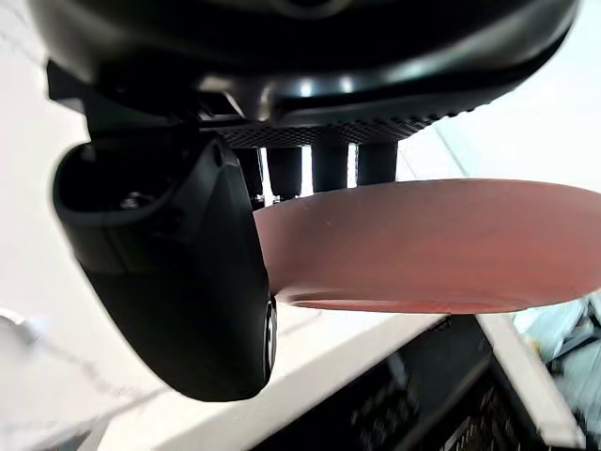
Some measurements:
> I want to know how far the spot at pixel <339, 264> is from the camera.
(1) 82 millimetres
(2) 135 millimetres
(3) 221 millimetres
(1)
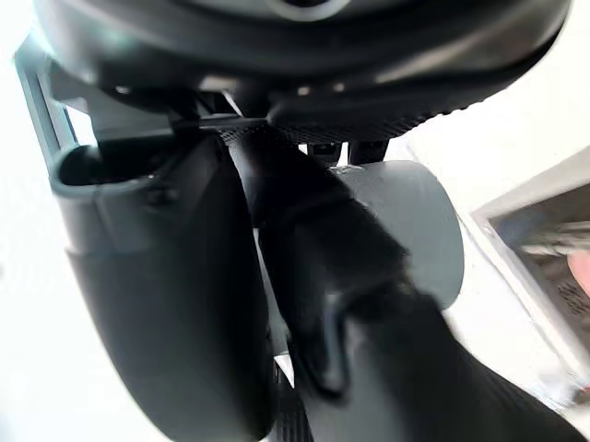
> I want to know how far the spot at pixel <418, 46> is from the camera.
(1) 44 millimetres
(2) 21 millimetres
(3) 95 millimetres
(1)
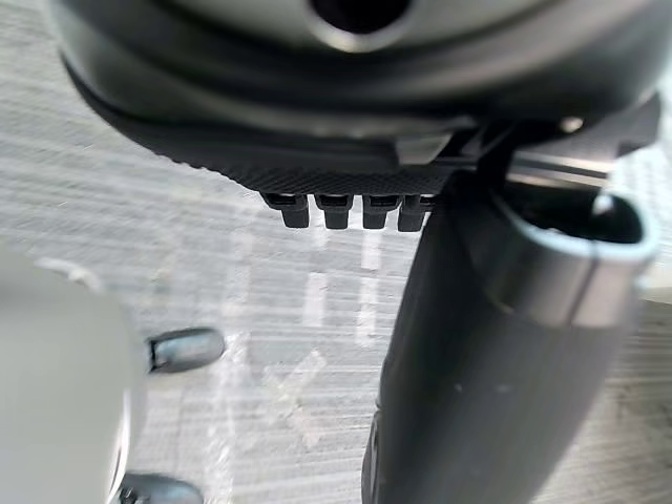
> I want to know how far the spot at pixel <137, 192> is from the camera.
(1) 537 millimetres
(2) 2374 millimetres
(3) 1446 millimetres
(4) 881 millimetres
(1)
